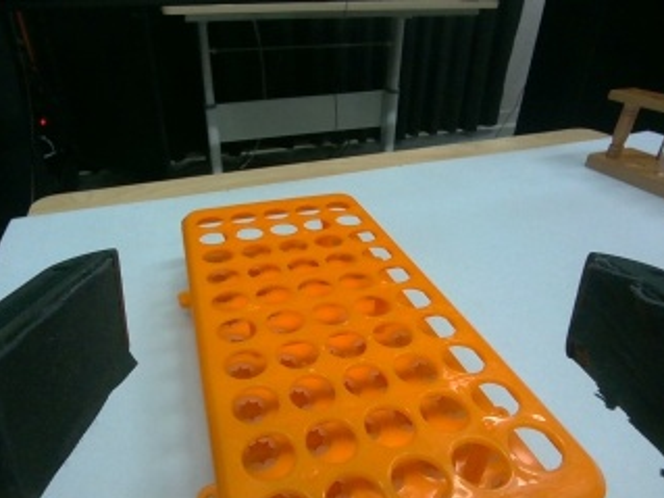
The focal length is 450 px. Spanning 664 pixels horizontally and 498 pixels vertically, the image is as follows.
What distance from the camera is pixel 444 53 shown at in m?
2.402

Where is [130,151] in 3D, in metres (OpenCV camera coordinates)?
(-0.789, -0.382, 1.717)

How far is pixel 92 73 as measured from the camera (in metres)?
1.613

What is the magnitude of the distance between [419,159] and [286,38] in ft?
5.136

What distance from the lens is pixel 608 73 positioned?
124.9 cm

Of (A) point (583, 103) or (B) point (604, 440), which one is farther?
(A) point (583, 103)

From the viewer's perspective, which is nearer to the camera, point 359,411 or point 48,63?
point 359,411

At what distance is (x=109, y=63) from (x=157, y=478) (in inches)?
67.25

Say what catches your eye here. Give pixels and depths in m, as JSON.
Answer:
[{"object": "orange rack", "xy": [342, 344], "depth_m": 0.207}]

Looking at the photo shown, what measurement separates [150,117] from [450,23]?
5.297ft

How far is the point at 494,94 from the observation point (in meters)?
2.691

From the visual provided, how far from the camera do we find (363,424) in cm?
16.6

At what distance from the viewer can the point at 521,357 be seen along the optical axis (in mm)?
269

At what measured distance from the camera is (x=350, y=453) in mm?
160

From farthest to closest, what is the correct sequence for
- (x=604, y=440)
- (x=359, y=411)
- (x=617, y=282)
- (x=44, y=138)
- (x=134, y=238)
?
(x=44, y=138) > (x=134, y=238) > (x=604, y=440) > (x=359, y=411) > (x=617, y=282)

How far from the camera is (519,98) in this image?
2.758 meters

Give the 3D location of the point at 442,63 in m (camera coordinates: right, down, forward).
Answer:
(0.580, -0.980, 2.429)

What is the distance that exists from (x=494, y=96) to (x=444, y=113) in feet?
1.122
